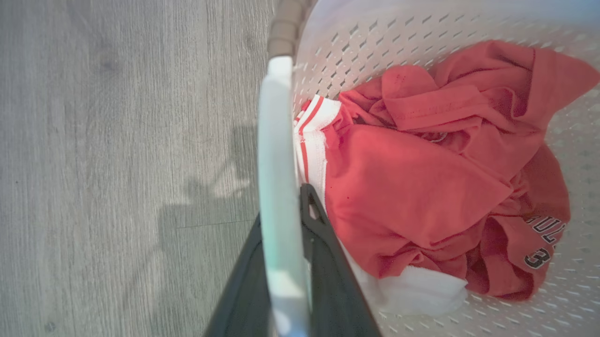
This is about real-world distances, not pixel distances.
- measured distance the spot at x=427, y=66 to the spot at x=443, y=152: 3 in
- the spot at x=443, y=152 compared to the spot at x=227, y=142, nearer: the spot at x=443, y=152
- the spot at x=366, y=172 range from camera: 7 in
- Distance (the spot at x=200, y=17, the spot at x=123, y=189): 7 in
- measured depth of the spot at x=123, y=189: 8 in
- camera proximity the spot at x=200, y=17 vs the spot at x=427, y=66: the spot at x=427, y=66
